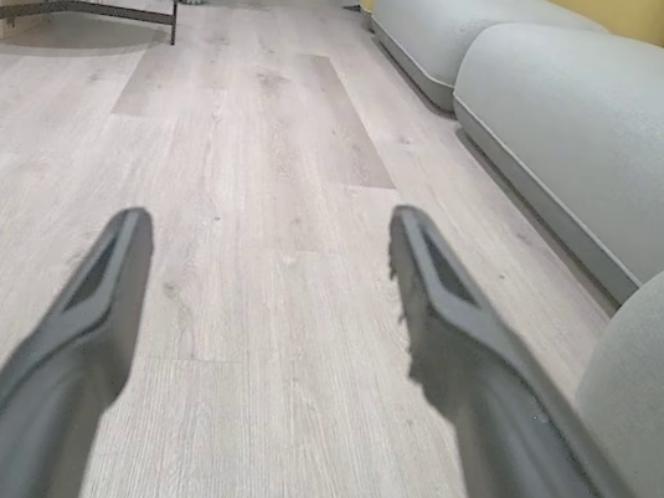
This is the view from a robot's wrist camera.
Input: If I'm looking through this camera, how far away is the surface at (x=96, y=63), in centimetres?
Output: 187.9cm
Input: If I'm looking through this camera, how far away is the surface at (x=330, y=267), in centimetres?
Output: 111.8cm
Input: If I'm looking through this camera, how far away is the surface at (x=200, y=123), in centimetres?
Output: 159.0cm
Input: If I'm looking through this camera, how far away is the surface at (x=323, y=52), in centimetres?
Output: 242.5cm
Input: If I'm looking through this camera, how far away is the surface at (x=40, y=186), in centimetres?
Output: 117.5cm
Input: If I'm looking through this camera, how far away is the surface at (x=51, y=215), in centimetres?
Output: 110.0cm
